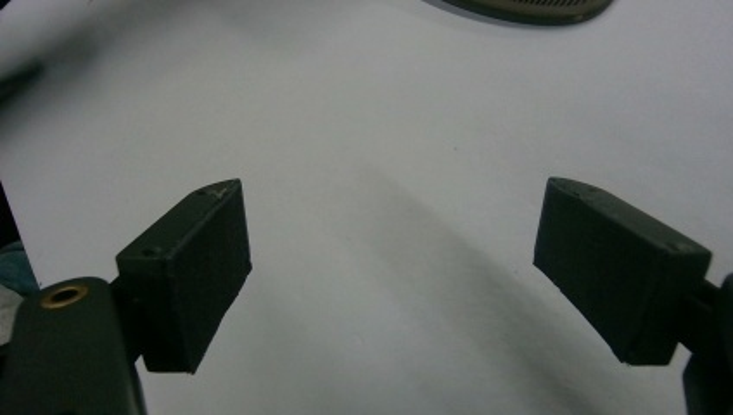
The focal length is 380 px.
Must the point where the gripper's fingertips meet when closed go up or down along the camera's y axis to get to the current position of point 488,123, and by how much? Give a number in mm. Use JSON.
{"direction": "up", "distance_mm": 43}

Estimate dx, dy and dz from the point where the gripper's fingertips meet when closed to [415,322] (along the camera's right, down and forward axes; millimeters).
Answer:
(9, 35, 22)

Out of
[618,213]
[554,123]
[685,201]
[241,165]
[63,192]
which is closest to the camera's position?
[618,213]

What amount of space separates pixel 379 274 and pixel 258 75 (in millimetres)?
150

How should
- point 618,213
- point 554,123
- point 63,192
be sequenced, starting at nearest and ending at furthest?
point 618,213, point 554,123, point 63,192

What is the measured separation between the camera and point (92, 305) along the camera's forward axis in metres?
0.06

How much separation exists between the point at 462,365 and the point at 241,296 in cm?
9.3

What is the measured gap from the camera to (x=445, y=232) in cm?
14.7

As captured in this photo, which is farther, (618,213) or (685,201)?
(685,201)

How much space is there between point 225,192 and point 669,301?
0.09 m

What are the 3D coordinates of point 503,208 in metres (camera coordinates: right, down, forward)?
(0.053, 0.000, 0.145)

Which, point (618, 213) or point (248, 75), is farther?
point (248, 75)

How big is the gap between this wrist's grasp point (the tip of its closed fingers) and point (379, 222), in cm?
4.5

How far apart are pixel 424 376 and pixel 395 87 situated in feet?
0.44

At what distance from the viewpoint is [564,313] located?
122mm

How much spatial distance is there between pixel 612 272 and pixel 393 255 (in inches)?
3.31

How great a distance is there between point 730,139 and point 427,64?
124 mm

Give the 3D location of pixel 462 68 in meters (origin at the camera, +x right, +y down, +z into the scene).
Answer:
(0.048, -0.068, 0.185)

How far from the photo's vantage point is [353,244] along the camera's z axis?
0.16 metres

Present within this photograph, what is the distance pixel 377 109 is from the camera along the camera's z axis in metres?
0.19

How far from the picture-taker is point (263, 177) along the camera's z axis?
187mm

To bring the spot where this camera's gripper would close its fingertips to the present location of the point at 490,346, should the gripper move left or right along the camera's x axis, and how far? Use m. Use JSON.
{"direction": "right", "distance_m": 0.032}

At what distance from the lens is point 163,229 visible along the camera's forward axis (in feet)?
0.25

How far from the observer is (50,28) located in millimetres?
345

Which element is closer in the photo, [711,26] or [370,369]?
[370,369]

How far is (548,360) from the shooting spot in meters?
0.12

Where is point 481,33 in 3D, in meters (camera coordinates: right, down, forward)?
(0.059, -0.089, 0.192)
